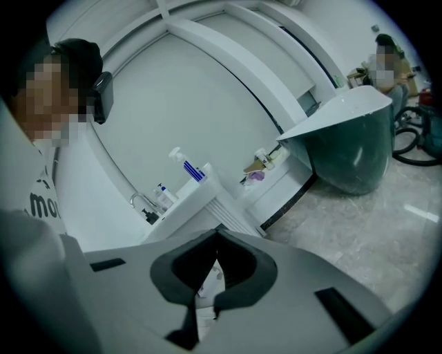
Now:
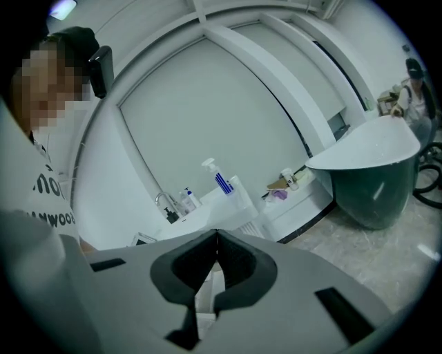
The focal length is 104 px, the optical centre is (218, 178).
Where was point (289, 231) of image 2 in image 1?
[273, 211]
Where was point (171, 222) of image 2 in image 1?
[151, 223]
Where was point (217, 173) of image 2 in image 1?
[185, 161]
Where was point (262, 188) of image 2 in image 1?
[240, 173]
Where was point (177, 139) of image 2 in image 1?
[145, 137]
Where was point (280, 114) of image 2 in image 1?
[247, 97]
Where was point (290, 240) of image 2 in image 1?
[276, 219]
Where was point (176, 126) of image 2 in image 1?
[143, 124]
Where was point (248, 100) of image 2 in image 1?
[213, 88]
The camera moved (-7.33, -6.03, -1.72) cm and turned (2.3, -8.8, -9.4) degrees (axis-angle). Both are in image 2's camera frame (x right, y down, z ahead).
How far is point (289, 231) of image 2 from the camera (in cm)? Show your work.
Same point in image 1: (273, 211)
Lens distortion: too large to triangulate
Depth by eye ~ 76.7 cm
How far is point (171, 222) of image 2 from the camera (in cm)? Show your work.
Same point in image 1: (151, 223)
Lens distortion: too large to triangulate
Depth by eye ~ 77.5 cm
